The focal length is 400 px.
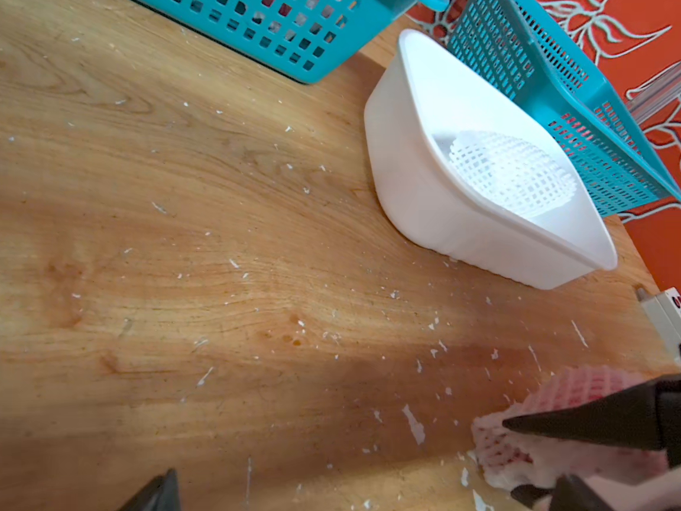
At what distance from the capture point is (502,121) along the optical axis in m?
0.383

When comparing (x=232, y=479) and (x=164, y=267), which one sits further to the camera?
(x=164, y=267)

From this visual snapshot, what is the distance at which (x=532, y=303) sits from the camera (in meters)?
0.344

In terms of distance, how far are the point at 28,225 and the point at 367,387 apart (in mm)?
154

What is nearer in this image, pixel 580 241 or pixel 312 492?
pixel 312 492

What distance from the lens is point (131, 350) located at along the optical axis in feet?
0.493

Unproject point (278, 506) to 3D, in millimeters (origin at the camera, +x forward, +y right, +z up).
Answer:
(150, -23, -89)

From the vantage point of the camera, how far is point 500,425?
0.697 ft

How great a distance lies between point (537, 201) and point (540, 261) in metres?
0.100

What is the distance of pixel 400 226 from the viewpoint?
0.887ft

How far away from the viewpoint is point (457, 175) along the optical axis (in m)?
0.230

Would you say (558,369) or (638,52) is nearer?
(558,369)

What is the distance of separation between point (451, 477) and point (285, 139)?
0.684 ft

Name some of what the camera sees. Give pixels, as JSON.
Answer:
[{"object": "netted apple", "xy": [593, 381]}]

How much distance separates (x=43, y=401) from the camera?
13.0cm

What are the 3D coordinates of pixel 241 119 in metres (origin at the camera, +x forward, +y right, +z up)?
(0.244, -0.057, 0.075)

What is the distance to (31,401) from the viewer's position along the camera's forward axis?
12.8cm

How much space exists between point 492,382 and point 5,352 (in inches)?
9.72
